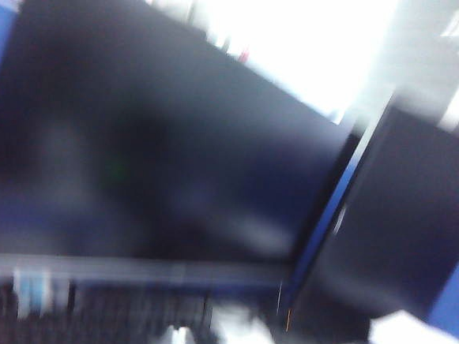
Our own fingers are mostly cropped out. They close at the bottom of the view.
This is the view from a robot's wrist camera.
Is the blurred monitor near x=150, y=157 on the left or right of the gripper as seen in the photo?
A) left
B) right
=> A) left
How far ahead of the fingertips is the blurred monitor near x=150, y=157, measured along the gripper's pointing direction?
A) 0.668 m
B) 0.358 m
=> B) 0.358 m
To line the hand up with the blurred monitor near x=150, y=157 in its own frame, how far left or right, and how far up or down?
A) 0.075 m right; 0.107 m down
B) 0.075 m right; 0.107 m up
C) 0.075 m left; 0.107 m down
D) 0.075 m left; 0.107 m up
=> C) 0.075 m left; 0.107 m down
